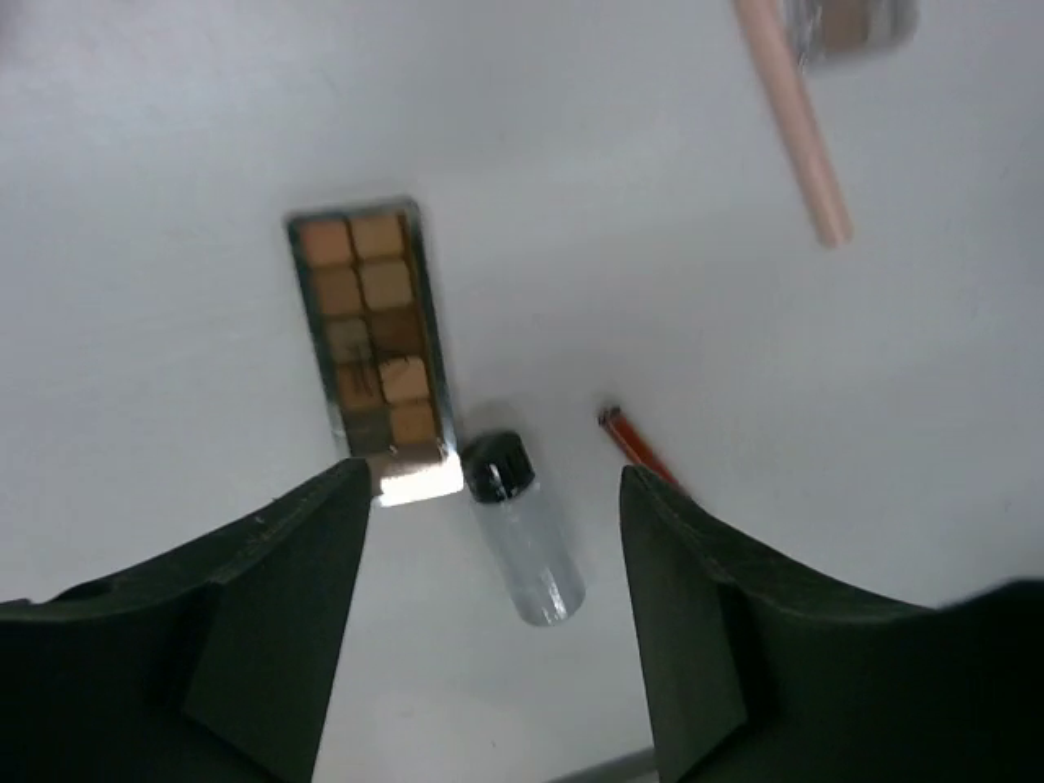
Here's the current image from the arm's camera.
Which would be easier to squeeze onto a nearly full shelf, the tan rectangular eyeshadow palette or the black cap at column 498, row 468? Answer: The black cap
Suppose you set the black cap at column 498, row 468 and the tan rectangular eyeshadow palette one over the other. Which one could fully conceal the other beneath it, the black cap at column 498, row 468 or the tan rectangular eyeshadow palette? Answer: The tan rectangular eyeshadow palette
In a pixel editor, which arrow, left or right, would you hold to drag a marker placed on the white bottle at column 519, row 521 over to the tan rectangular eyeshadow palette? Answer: Left
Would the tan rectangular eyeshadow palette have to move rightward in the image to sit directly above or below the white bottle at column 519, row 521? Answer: Yes
